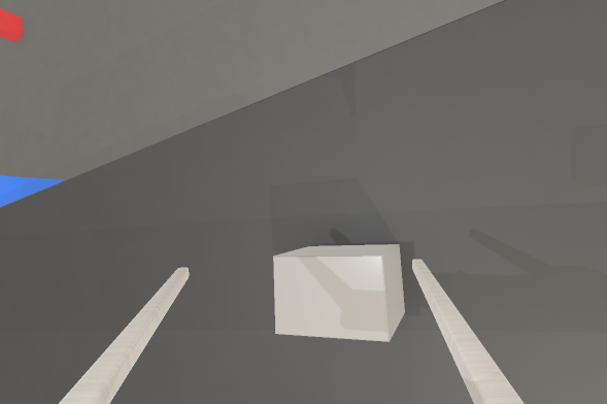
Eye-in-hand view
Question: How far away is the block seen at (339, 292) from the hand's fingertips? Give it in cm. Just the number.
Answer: 7.4

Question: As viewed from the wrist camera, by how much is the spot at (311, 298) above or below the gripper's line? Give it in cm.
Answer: down: 5.6

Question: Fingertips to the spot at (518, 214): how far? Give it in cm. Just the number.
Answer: 16.7

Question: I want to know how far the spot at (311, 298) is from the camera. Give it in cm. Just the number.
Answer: 22.0

